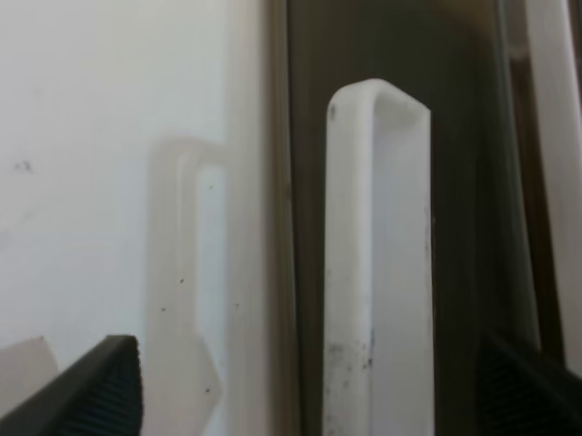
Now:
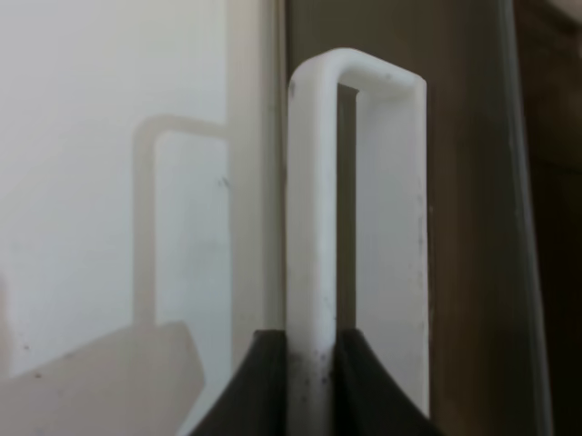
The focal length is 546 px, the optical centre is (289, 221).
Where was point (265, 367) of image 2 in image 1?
on the gripper
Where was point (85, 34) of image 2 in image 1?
out of view
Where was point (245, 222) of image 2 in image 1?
[52, 217]
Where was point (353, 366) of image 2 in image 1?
on the gripper
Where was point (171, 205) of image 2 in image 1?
out of view
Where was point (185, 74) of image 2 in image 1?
out of view
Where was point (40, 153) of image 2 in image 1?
out of view
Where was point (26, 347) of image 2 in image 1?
out of view
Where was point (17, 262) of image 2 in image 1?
out of view
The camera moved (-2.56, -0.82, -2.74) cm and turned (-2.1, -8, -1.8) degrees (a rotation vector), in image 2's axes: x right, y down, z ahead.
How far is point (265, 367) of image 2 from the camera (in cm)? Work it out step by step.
In image 1: it moves with the camera, so can't triangulate
Depth ~ 9.8 cm
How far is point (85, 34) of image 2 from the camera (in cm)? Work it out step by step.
In image 1: out of view, so can't triangulate
Depth ~ 14.8 cm
